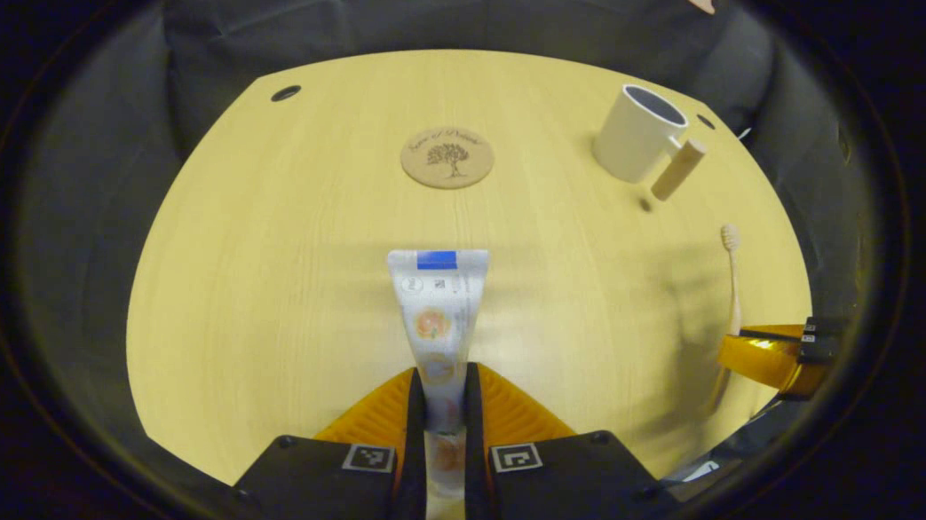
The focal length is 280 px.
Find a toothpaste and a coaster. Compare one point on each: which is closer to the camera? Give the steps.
Toothpaste: pixel (431, 315), depth ≈ 10.7 cm
Coaster: pixel (447, 153), depth ≈ 28.5 cm
Depths: 10.7 < 28.5
Answer: toothpaste
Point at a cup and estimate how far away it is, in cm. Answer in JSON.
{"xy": [644, 127], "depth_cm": 21.4}
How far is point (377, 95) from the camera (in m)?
0.362
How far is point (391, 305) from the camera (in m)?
0.204
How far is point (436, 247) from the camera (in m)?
0.229
